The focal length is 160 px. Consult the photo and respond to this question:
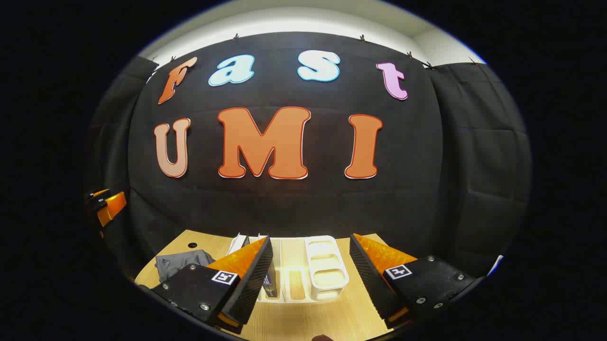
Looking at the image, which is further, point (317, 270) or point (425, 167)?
point (425, 167)

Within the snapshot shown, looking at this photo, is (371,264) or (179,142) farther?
(179,142)

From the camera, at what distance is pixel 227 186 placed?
57.0 centimetres

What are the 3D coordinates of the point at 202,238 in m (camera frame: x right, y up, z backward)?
(-0.544, -0.387, -0.600)

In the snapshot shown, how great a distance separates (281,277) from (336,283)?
0.243 meters

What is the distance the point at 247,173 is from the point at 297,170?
0.643 feet

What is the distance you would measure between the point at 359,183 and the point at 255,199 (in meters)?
0.448

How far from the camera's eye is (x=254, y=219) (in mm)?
637

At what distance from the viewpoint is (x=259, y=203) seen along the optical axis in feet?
1.995

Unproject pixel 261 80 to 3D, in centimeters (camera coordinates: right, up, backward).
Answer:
(-18.1, 44.1, -50.1)

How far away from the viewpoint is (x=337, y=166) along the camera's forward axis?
23.64 inches

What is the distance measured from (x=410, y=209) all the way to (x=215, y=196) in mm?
1022

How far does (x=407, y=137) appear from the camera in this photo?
24.26 inches

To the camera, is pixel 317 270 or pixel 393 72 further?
pixel 393 72

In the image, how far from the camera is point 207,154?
520mm

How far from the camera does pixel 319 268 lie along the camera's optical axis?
1.176 feet

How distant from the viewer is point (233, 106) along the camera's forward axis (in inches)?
19.80

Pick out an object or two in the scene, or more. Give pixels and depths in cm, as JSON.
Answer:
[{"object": "bookshelf", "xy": [322, 270], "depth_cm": 35.2}]
